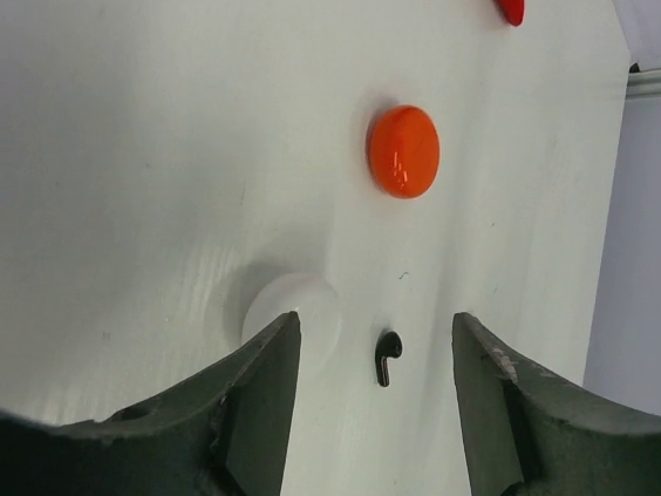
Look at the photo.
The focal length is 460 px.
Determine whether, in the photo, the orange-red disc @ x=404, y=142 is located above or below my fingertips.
Above.

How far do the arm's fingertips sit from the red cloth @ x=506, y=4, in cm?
28.2 cm.

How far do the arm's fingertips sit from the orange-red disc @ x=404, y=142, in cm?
11.5 cm.

